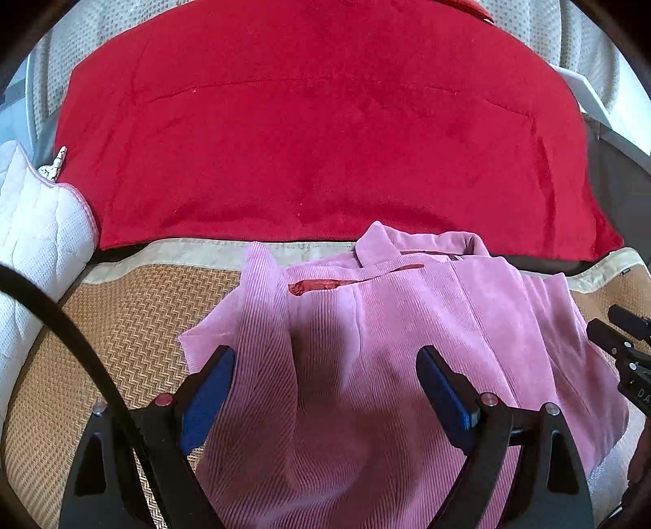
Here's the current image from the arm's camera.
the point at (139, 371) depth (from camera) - 16.6 cm
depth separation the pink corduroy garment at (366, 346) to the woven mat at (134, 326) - 4.2 cm
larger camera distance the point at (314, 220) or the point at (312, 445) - the point at (314, 220)
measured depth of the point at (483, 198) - 30.3 cm
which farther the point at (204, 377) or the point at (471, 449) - the point at (204, 377)
